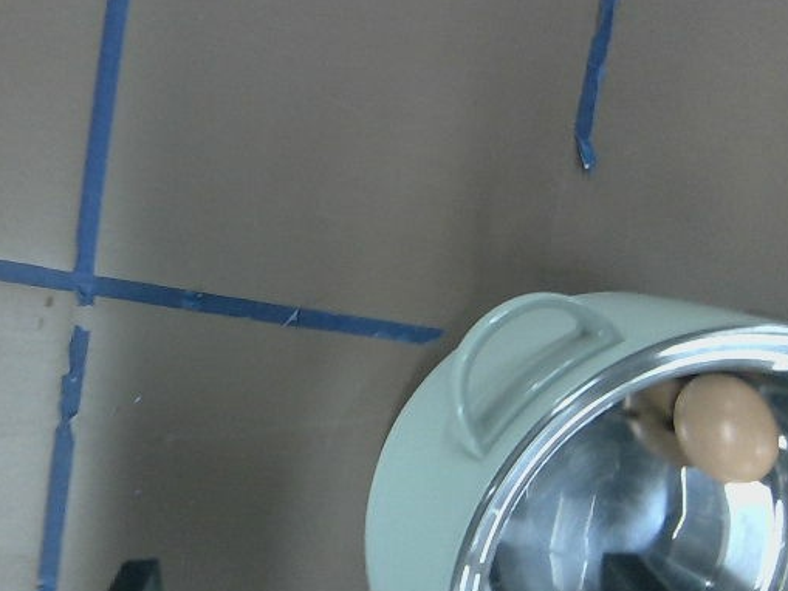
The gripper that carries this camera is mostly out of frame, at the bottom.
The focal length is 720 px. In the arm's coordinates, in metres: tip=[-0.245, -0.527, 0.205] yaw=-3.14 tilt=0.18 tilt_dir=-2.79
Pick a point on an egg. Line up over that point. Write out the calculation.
Egg: at (726, 429)
Going straight down, the gripper lands at: (278, 410)
Offset right in the image ~ 0.199 m
Offset up in the image ~ -0.005 m
Image right, in the arm's axes = (cos(yaw), sin(yaw)) = (cos(-3.14), sin(-3.14)) = (-1.000, -0.002)
Image up, in the arm's axes = (-sin(yaw), cos(yaw)) = (0.002, -1.000)
Move = offset right * image right + offset up * image up = 0.199 * (-1.000, -0.002) + (-0.005) * (0.002, -1.000) = (-0.199, 0.005) m
Target = tip + move = (-0.245, -0.527) + (-0.199, 0.005) = (-0.444, -0.522) m
Distance to move = sqrt((-0.199)**2 + 0.005**2) = 0.199 m
Lined up to begin with (within 0.02 m)? 0.199 >= 0.02, so no
